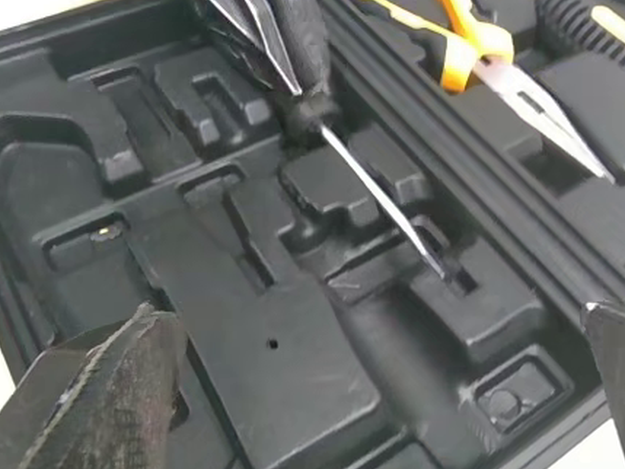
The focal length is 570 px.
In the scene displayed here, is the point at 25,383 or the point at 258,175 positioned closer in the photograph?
the point at 25,383

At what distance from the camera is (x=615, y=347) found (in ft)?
0.284

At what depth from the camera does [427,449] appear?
0.154 metres

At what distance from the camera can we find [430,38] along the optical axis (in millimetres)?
232

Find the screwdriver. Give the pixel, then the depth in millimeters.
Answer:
(380, 197), 195 millimeters

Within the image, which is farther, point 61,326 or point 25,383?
point 61,326

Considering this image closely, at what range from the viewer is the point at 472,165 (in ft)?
0.638

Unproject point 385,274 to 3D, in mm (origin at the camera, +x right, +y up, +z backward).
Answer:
(24, -13, -189)

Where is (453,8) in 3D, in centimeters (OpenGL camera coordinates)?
(6.0, 9.5, -24.6)

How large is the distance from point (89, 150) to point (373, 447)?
143mm

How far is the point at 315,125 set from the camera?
21.4 centimetres

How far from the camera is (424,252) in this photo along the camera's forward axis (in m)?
0.184

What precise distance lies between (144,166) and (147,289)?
49 mm

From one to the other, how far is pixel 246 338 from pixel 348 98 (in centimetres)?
10.4

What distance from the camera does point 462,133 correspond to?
203mm

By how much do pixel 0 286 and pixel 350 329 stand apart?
10.3cm

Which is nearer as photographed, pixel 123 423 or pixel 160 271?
pixel 123 423

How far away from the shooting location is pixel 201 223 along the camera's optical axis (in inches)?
7.58
